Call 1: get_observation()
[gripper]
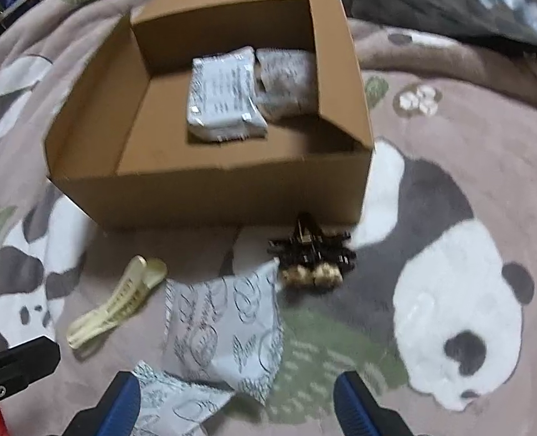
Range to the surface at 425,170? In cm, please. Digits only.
27.7
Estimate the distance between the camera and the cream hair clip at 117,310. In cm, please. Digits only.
24.2
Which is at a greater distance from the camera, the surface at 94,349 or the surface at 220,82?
surface at 220,82
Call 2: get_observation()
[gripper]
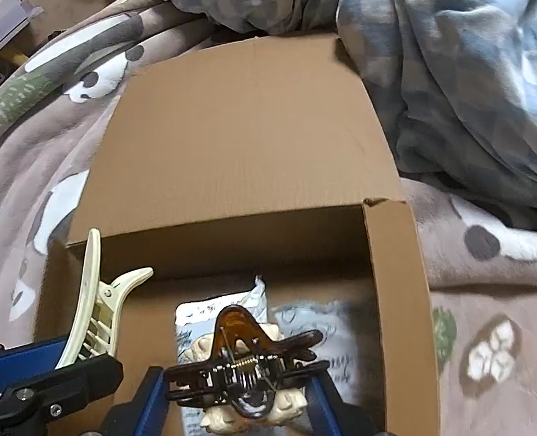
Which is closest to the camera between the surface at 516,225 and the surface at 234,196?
surface at 234,196
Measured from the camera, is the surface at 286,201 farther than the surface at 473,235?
no
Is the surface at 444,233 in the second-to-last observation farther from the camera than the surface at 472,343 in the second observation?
yes
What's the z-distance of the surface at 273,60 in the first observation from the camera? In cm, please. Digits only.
29.9
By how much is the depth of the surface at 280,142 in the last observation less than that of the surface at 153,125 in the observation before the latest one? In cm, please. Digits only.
14.3
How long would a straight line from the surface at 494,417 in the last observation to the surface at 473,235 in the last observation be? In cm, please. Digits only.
13.5
